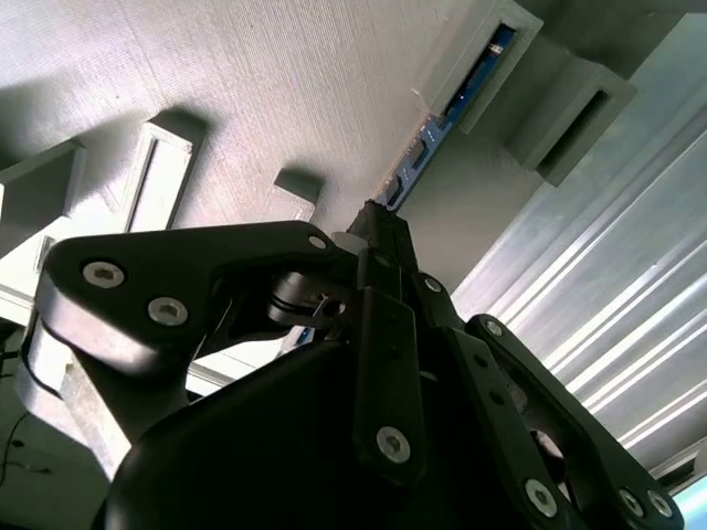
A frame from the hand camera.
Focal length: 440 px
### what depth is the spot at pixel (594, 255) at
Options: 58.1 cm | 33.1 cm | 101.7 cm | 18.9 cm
18.9 cm

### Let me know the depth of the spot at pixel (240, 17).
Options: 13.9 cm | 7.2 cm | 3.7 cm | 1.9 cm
13.9 cm

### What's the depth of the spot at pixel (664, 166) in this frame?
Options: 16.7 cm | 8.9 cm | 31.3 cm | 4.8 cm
16.7 cm

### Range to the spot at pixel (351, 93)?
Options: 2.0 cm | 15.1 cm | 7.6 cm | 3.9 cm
15.1 cm

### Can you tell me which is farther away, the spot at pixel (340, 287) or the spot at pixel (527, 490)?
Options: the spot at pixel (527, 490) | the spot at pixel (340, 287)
the spot at pixel (340, 287)

